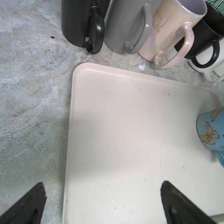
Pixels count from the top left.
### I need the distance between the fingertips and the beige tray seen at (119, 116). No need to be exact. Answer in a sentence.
It measures 0.16 m.

